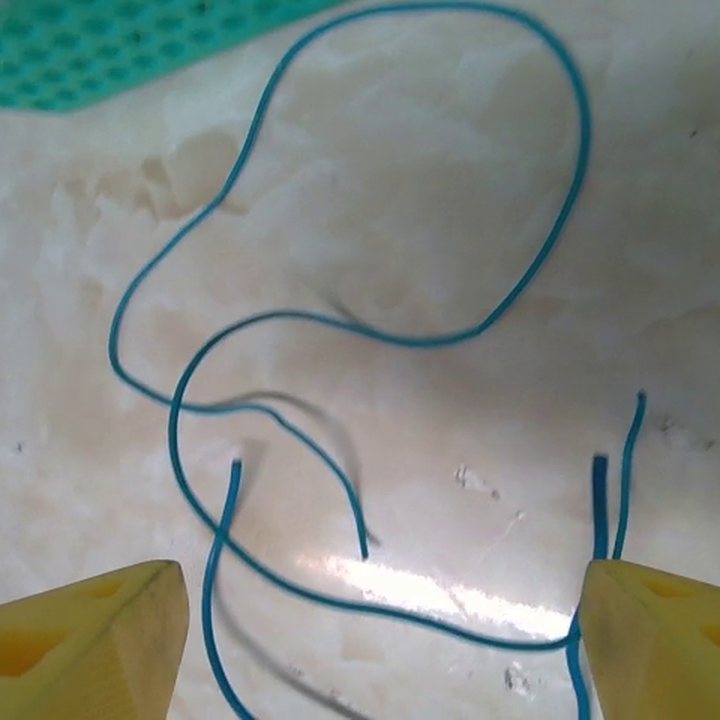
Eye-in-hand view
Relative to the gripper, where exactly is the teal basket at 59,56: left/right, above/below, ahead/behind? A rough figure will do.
Shift 8 centimeters to the left, 8 centimeters up and 10 centimeters forward.
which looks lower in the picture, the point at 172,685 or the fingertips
In the picture, the point at 172,685 appears lower than the fingertips.
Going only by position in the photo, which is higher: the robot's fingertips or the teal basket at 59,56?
The teal basket at 59,56 is higher in the photo.
